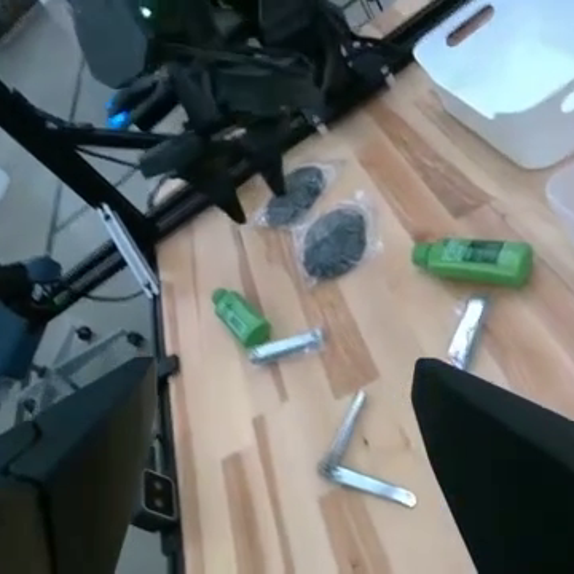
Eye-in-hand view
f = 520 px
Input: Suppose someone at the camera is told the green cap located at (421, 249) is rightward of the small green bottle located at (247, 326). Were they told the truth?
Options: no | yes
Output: yes
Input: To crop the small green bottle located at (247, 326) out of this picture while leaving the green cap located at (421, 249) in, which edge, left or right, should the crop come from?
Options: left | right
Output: left
